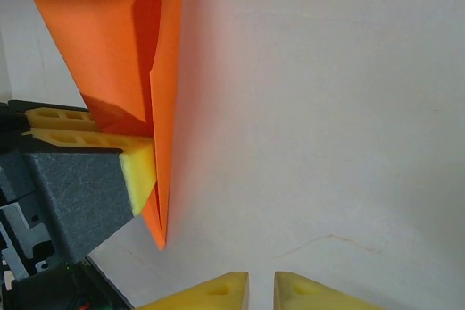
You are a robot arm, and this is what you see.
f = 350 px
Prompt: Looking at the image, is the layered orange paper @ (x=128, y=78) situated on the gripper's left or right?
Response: Left.

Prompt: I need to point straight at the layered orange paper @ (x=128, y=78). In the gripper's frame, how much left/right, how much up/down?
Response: Left by 6.0 centimetres; up by 3.6 centimetres.

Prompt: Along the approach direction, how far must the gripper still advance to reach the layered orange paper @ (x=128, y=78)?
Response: 8.7 centimetres.

